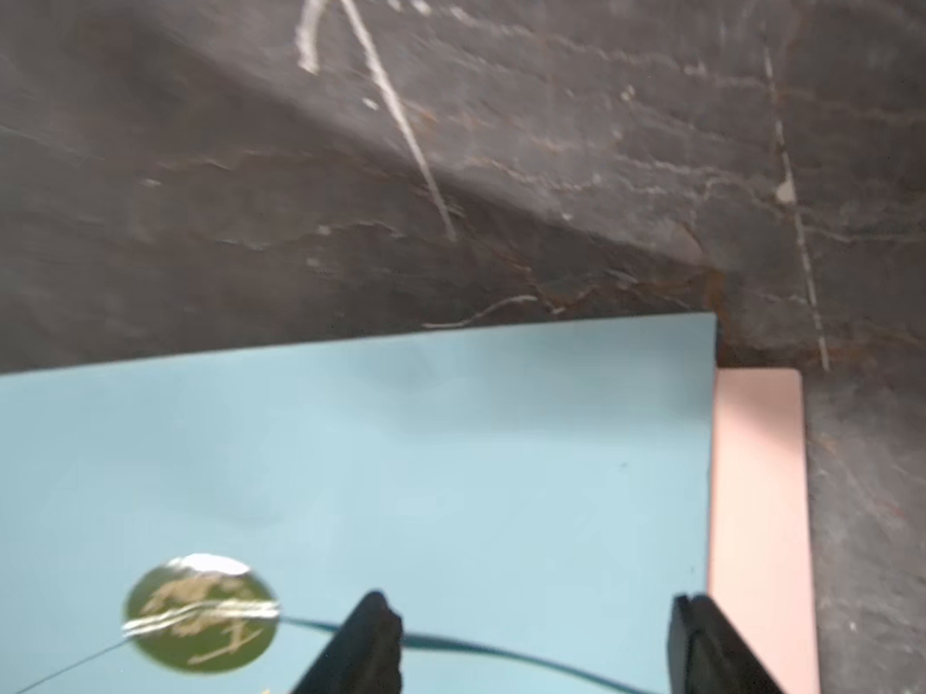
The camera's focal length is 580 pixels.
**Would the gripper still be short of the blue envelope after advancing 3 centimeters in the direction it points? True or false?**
True

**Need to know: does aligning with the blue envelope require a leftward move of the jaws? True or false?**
True

